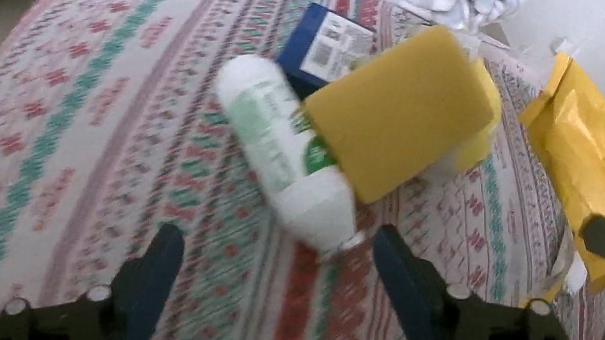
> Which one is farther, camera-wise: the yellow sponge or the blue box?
Farther: the blue box
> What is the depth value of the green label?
About 0.14 metres from the camera.
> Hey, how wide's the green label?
Approximately 0.03 metres.
